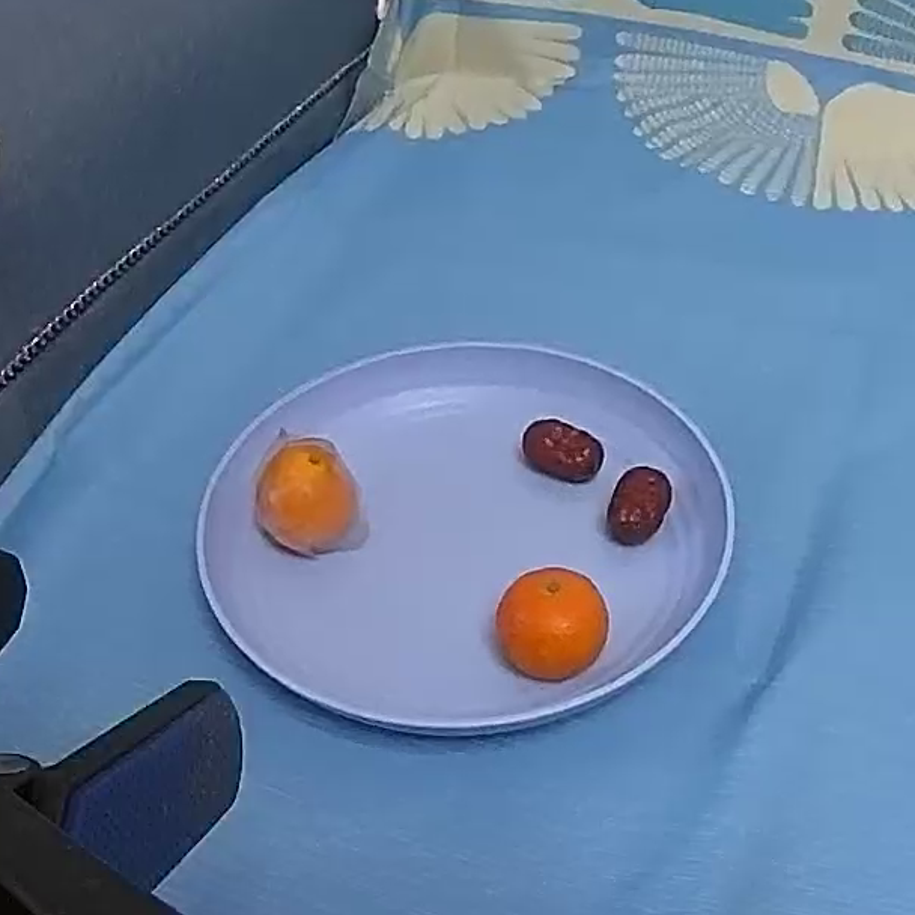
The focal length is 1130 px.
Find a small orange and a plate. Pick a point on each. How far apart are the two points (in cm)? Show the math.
Small orange: at (553, 617), depth ≈ 37.4 cm
Plate: at (376, 631), depth ≈ 39.9 cm
Offset across the image ≈ 6.6 cm
Depth offset = 39.9 - 37.4 = 2.5 cm
Distance = √(offset across the image² + depth offset²) = √(6.6² + 2.5²) = 7.1 cm
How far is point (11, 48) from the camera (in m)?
0.46
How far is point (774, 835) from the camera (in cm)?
33.9
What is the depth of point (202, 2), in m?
0.56
